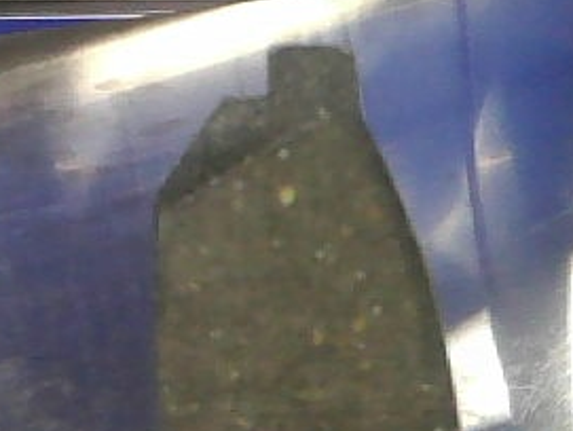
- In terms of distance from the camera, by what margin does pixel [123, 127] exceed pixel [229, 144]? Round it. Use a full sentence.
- The depth gap between pixel [229, 144] and the farther pixel [123, 127] is 42 centimetres.
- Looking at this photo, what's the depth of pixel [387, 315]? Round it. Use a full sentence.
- The picture puts pixel [387, 315] at a depth of 12 centimetres.
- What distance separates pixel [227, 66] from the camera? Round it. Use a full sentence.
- Relative to the camera, pixel [227, 66] sits at a depth of 60 centimetres.
